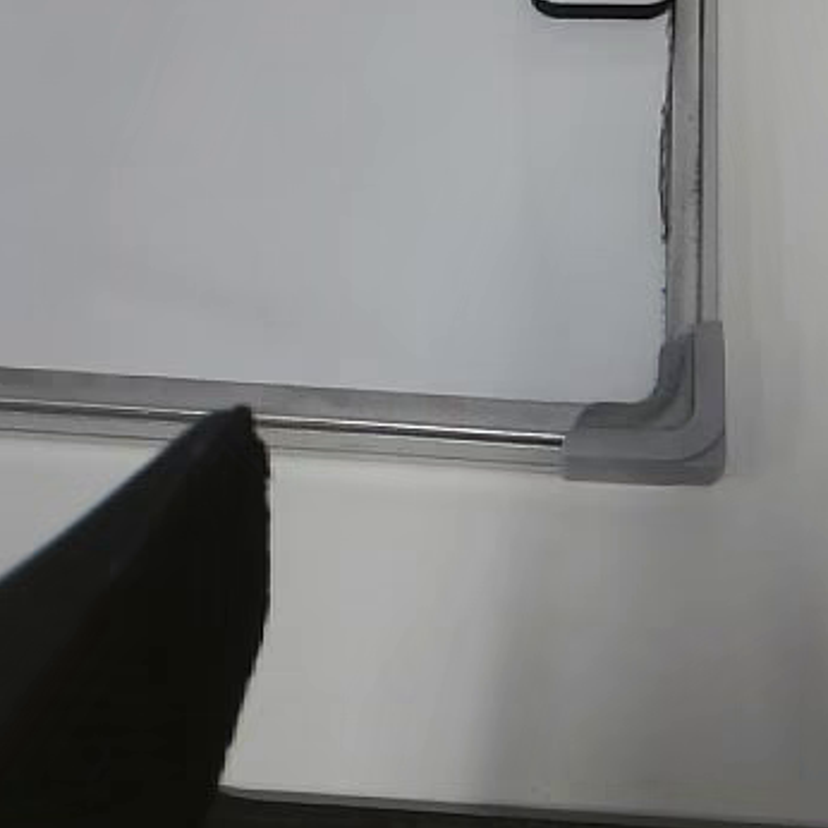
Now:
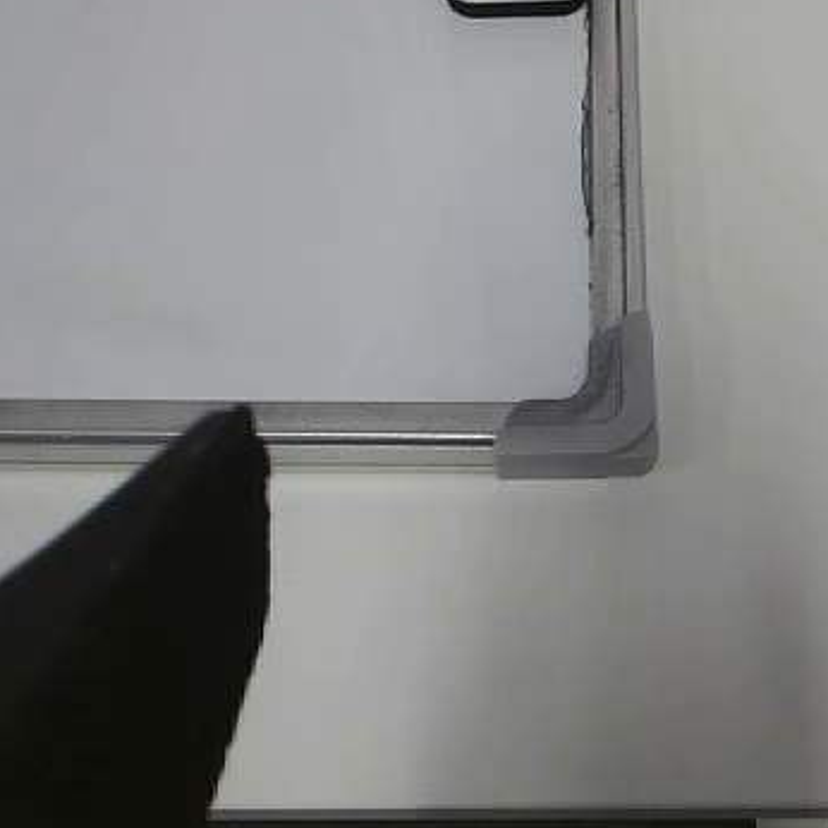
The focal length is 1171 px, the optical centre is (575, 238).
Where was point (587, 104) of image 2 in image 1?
[667, 109]
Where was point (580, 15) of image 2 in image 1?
[663, 20]
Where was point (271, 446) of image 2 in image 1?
[342, 434]
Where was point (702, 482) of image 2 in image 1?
[769, 495]
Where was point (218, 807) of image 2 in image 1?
[277, 788]
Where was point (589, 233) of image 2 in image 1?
[665, 238]
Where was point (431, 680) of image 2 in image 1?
[491, 676]
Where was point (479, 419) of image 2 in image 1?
[549, 419]
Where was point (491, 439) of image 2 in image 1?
[560, 439]
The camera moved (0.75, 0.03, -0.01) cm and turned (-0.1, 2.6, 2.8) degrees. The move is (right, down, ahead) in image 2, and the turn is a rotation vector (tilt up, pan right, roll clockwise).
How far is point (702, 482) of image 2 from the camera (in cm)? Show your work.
Match in image 1: (769, 495)
Lens distortion: small
With the camera's turn undone = (769, 495) rotated by (0.1, -2.6, -2.8) degrees = (727, 483)
Shift in x = 727 - 702 = 25 px
Pixels from centre = 727 - 575 = 152 px
Depth = (focal length × move right - pixels from centre × move ahead) / shift = (1171 × 0.75 - 152 × (-0.01)) / 25 = (878.25 - (-1.52)) / 25 = 879.77 / 25 = 35.2 cm
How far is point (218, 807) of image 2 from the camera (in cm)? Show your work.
Match in image 1: (277, 788)
Lens distortion: small
With the camera's turn undone = (277, 788) rotated by (0.1, -2.6, -2.8) degrees = (248, 808)
Shift in x = 248 - 218 = 30 px
Pixels from centre = 248 - 575 = -327 px
Depth = (focal length × move right - pixels from centre × move ahead) / shift = (1171 × 0.75 - (-327) × (-0.01)) / 30 = (878.25 - 3.27) / 30 = 874.98 / 30 = 29.2 cm
